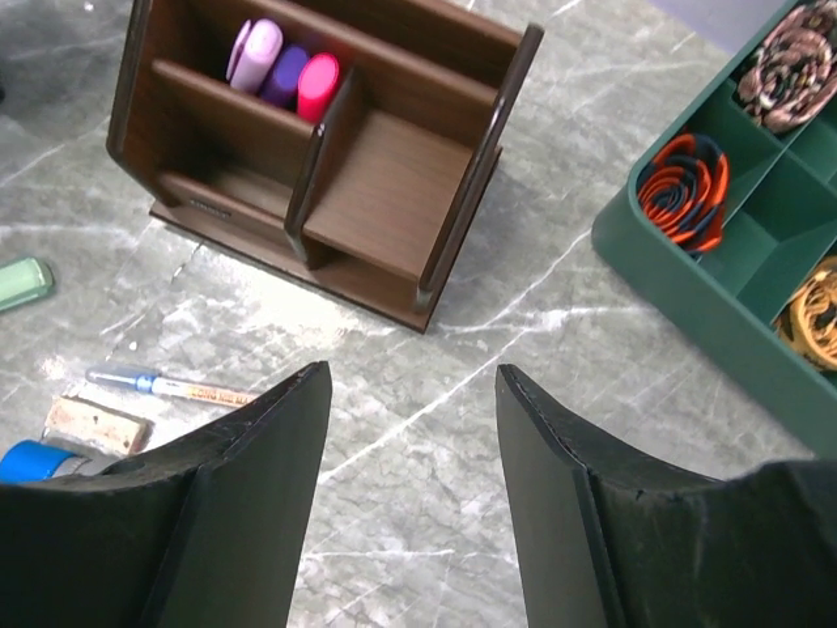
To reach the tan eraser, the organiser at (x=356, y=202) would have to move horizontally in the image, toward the left.
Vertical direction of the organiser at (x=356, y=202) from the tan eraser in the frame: up
